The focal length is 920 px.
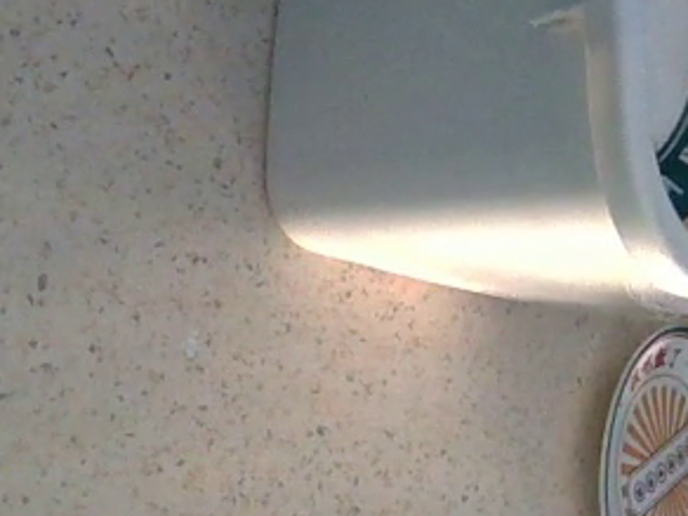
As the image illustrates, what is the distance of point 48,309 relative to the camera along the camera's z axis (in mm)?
308

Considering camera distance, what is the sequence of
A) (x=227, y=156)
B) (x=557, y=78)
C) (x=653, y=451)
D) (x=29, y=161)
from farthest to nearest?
(x=653, y=451), (x=227, y=156), (x=29, y=161), (x=557, y=78)

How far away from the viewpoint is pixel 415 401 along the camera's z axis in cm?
42.6

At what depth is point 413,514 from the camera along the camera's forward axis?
421 millimetres

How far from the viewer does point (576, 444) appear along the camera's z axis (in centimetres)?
50.8

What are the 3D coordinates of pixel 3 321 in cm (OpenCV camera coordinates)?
(-10.9, 2.0, 29.7)

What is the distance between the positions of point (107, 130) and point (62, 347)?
7.7 centimetres

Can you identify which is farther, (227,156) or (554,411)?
(554,411)

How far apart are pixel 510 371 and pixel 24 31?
0.289 m

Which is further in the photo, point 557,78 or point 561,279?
point 561,279

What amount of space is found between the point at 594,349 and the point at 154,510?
286 millimetres

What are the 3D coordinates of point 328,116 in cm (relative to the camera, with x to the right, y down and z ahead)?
(-0.6, -5.3, 34.1)

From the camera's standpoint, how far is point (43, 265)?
1.007 feet

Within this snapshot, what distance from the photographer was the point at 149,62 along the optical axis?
337 mm

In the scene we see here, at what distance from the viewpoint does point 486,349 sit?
462 millimetres

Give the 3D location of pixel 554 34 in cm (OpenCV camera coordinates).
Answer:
(5.8, -6.2, 24.8)

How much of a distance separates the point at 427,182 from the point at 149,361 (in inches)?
4.69

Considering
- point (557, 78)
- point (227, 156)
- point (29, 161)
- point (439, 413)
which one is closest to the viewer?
point (557, 78)

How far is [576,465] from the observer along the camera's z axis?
506 mm

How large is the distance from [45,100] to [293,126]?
0.316 feet

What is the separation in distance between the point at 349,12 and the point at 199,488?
18.4 cm

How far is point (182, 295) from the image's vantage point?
0.343m
